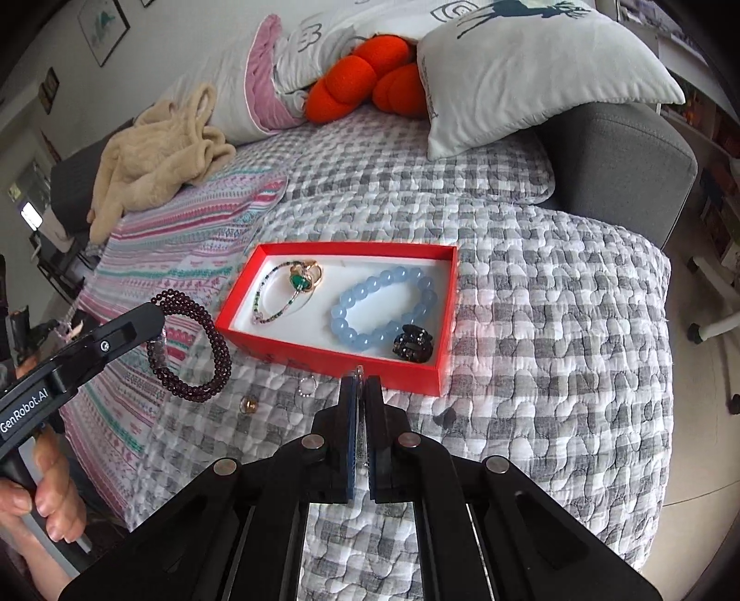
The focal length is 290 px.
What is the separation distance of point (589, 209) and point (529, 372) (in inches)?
9.60

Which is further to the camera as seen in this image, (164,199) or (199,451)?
(164,199)

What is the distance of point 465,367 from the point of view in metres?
0.20

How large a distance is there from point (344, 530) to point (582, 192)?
414 millimetres

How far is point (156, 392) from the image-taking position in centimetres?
32.7

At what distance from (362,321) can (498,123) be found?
0.31 m

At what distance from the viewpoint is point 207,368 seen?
0.26 meters

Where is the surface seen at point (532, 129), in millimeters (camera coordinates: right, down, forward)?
(311, -333, 367)

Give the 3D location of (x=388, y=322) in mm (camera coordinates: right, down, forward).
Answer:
(18, 7, 196)

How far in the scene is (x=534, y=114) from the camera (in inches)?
9.18

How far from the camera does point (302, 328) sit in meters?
0.22

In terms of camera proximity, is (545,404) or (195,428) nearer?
(545,404)

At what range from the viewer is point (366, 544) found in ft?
0.47

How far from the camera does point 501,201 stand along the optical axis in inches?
12.34

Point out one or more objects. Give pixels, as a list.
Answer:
- garnet bracelet (194, 342)
- red box (342, 352)

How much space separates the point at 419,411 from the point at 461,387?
0.114ft

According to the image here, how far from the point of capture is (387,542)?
0.14 meters

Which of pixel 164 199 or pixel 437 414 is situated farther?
pixel 164 199
